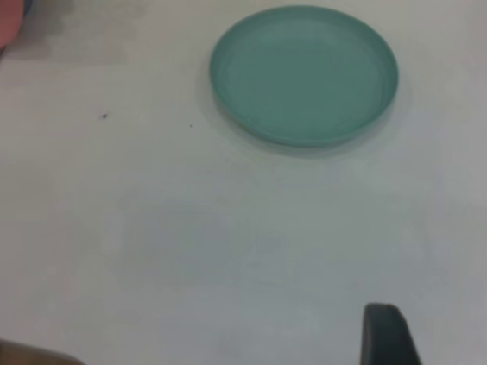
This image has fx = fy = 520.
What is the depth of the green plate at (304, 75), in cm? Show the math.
True size ≈ 20.2 cm
Edges: (211, 76), (397, 76)
Apparent size = 397 - 211 = 186 px
Distance = focal length · true size / apparent size = 520 · 20.2 / 186 = 56.5 cm
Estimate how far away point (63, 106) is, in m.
0.567
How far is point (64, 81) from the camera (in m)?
0.586
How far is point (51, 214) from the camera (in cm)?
50.0
